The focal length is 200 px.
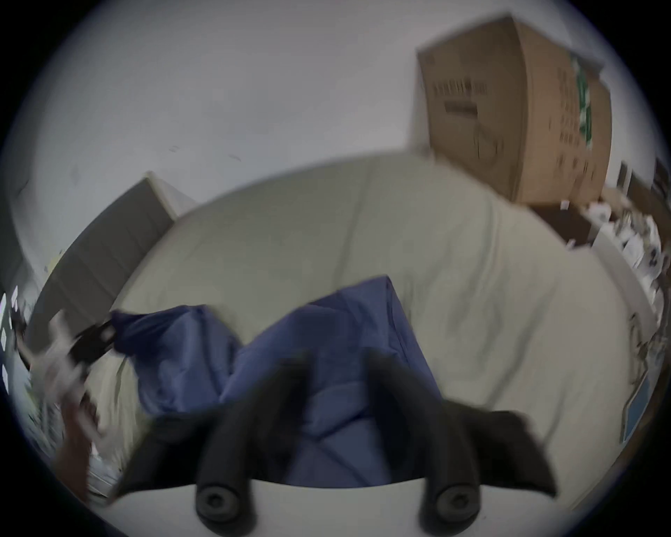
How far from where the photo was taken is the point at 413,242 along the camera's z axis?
300mm

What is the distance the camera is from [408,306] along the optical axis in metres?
0.227

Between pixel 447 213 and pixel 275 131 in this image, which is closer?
pixel 447 213

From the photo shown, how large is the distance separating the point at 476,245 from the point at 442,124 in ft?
2.199

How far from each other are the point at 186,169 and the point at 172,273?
756 mm

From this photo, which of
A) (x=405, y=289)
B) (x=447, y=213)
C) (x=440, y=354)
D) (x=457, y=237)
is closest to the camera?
(x=440, y=354)

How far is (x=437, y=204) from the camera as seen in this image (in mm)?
361

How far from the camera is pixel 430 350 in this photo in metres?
0.184

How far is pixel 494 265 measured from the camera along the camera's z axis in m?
0.229

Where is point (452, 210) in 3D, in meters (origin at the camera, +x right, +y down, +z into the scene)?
(0.229, -0.114, 0.336)

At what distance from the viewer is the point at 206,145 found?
737mm

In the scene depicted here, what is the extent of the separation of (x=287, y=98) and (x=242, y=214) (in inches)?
22.13

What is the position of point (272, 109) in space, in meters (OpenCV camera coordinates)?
(-0.274, -0.697, 0.656)

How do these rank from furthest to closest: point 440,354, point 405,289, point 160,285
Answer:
point 160,285
point 405,289
point 440,354

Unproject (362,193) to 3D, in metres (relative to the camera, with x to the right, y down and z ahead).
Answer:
(0.066, -0.184, 0.460)

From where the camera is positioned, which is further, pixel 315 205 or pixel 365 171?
pixel 365 171

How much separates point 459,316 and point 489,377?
79mm

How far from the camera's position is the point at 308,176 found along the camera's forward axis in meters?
0.662

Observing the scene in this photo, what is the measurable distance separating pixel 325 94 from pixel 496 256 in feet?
2.804

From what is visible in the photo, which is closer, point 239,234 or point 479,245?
point 479,245

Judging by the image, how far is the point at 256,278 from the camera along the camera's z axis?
1.092 feet

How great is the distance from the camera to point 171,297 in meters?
0.375

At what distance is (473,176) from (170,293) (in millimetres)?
861
